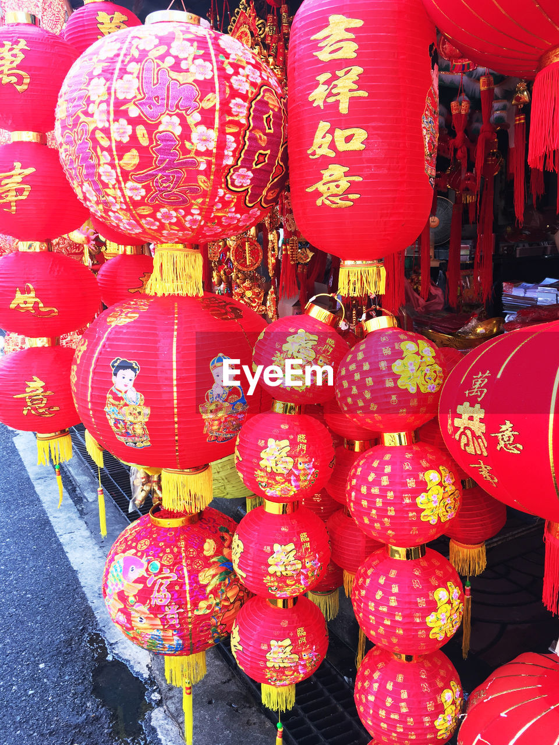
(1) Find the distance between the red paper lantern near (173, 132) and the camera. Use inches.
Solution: 37.1 inches
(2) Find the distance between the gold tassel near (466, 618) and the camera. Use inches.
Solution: 48.6 inches
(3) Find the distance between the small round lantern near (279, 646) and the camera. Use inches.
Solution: 42.8 inches
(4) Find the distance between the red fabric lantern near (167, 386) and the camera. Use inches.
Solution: 41.6 inches
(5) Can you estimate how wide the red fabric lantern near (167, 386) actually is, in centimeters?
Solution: 31.8 centimeters
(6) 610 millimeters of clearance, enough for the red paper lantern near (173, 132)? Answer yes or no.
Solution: Yes
